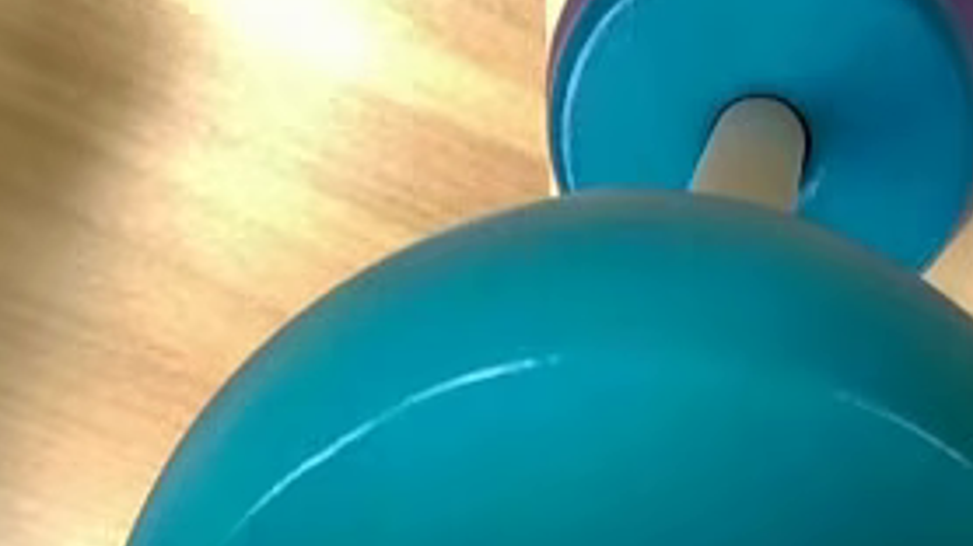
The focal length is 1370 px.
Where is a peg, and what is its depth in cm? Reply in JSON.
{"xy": [743, 159], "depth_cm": 18.0}
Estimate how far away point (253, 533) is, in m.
0.074
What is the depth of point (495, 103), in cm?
27.4
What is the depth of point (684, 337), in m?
0.074
